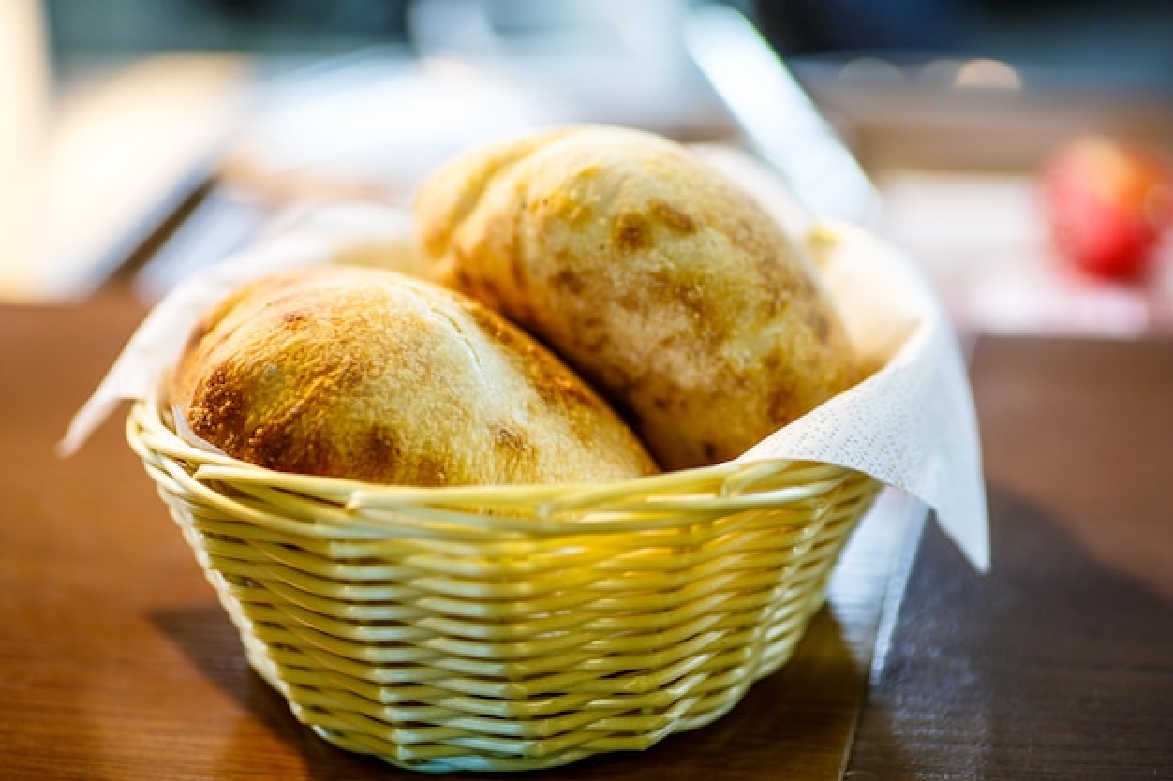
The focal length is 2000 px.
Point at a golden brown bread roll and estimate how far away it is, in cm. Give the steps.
Location: (392, 386)
Endpoints: (186, 349), (639, 442)
Span in the image = √((639 - 186)² + (442 - 349)²) = 462 px
Physical span ≈ 12.2 cm
Depth = focal length × physical span / span in the image = 2000 × 12.2 / 462 = 52.8 cm
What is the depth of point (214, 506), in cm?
50.1
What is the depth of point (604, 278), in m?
0.560
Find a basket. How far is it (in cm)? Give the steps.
Location: (508, 598)
Endpoints: (210, 581), (817, 604)
Span in the image = √((817 - 210)² + (604 - 581)²) = 607 px
Physical span ≈ 15.4 cm
Depth = focal length × physical span / span in the image = 2000 × 15.4 / 607 = 50.7 cm
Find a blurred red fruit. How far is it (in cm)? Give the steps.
Location: (1108, 203)
Endpoints: (1091, 137), (1125, 276)
Span in the image = √((1125 - 1091)² + (276 - 137)²) = 143 px
Physical span ≈ 8.0 cm
Depth = focal length × physical span / span in the image = 2000 × 8.0 / 143 = 111.9 cm
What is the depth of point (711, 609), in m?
0.515
